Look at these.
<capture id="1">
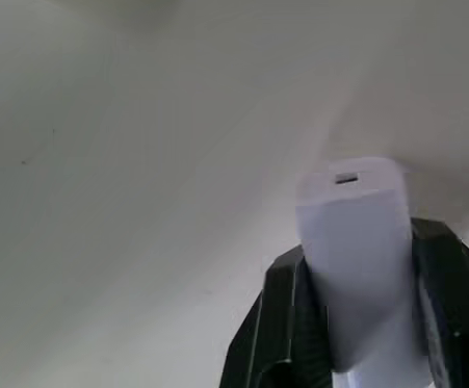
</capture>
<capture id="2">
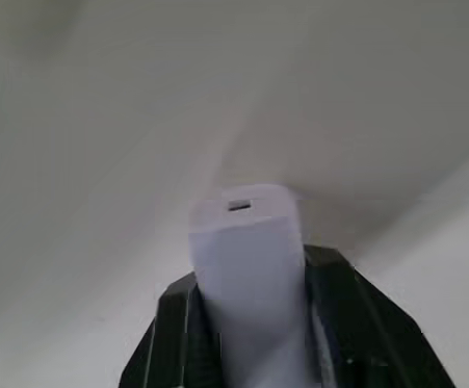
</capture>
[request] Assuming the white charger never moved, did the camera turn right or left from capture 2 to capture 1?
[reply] left
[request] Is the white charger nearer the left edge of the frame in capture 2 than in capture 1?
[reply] yes
